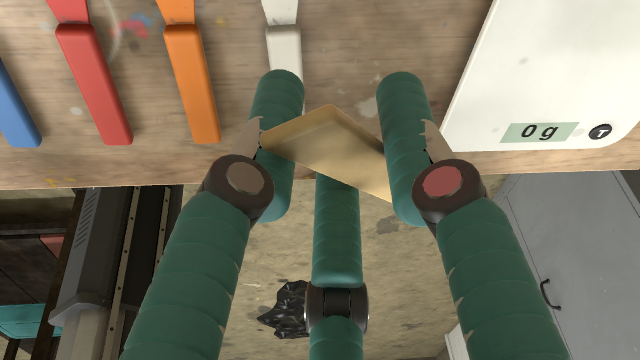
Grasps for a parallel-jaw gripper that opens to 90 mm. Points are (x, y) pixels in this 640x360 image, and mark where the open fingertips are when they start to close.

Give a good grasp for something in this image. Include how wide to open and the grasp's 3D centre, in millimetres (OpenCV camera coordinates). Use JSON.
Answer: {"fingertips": [[163, 84], [227, 81]], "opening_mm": 44, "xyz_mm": [-88, -69, 316]}

